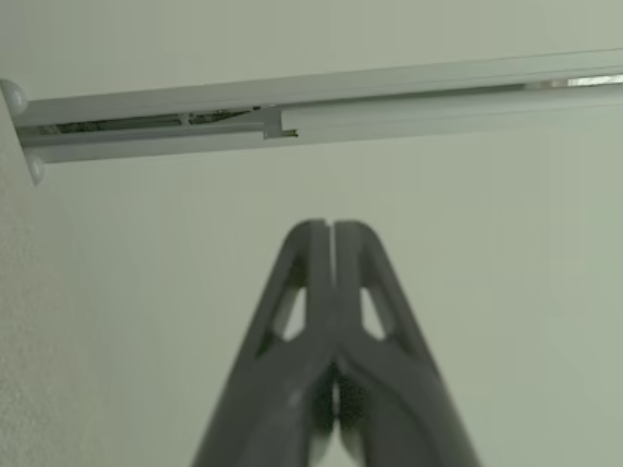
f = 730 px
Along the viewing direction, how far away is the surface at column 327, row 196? 30.8 inches.
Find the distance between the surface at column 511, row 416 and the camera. 38.3 inches.
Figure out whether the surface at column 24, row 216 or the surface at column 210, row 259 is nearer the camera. The surface at column 24, row 216.
